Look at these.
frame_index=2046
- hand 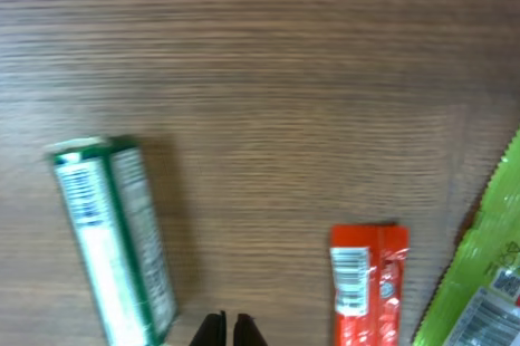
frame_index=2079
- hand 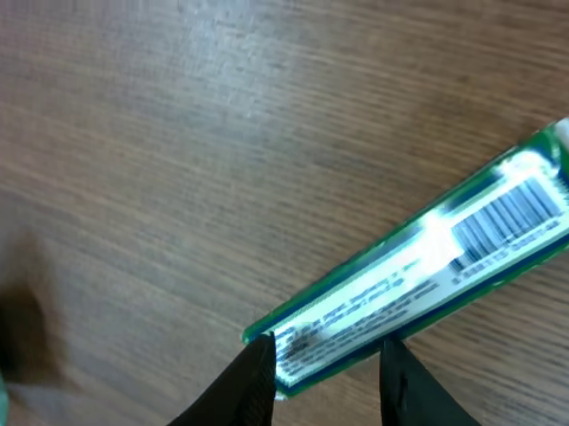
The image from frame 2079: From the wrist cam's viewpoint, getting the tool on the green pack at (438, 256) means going up.
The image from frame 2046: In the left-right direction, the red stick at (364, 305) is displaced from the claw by 6 cm right.
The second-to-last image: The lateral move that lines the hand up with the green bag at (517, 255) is 12 cm right.
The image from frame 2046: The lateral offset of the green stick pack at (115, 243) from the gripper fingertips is 5 cm left.
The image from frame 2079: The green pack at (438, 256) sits 8 cm from the camera.
